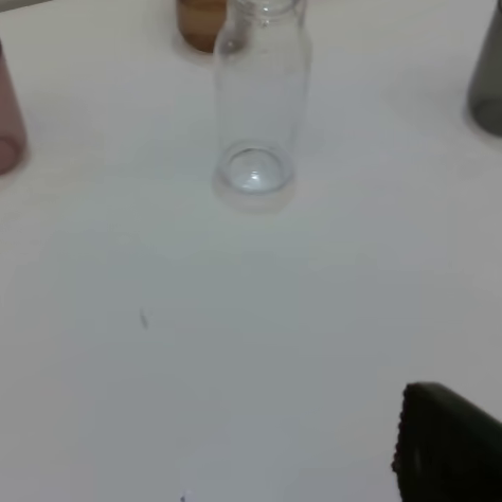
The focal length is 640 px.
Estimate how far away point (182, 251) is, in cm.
43.0
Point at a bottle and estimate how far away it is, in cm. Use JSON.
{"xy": [265, 142], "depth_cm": 44.9}
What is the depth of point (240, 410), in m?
0.356
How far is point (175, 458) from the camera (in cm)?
34.1
